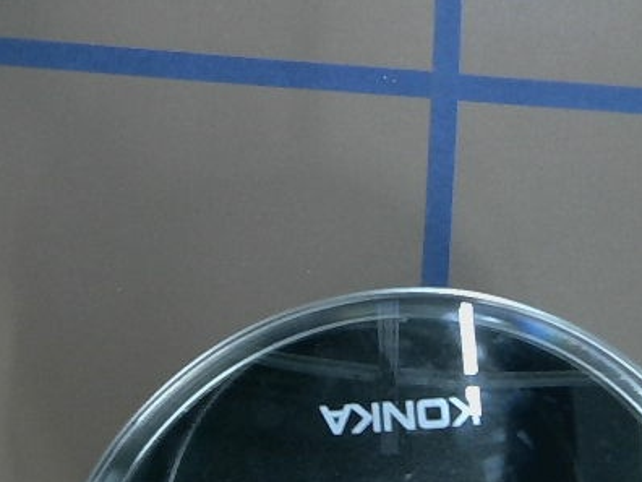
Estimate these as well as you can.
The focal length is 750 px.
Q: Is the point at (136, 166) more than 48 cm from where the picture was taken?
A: no
